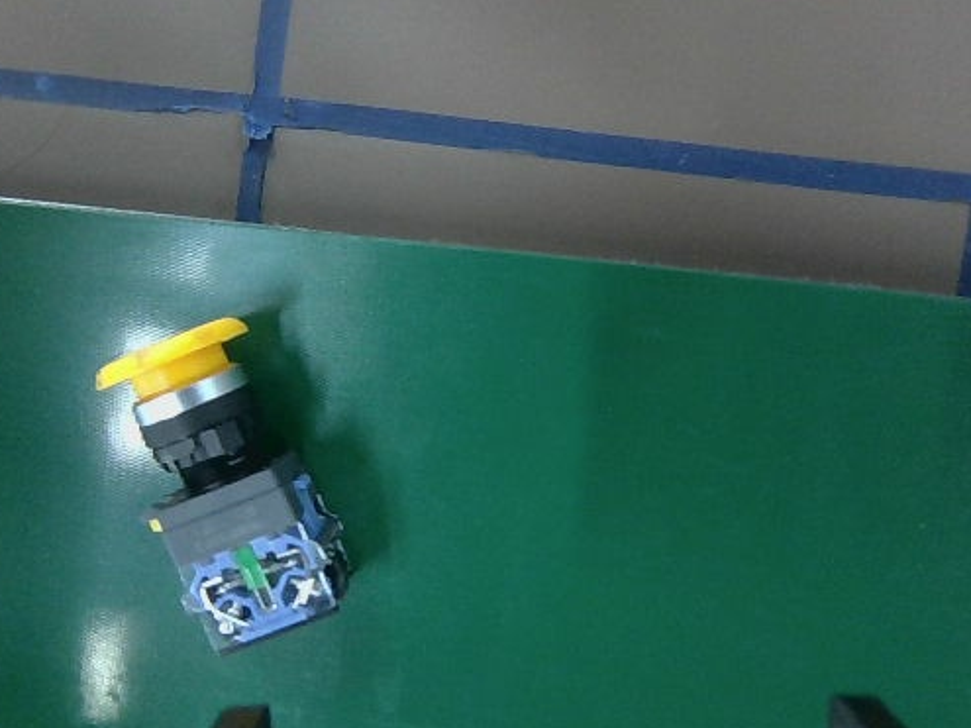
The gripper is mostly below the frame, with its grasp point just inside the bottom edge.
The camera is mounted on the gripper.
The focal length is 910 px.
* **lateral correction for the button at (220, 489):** Left.
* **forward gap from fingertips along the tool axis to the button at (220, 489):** 73 millimeters.
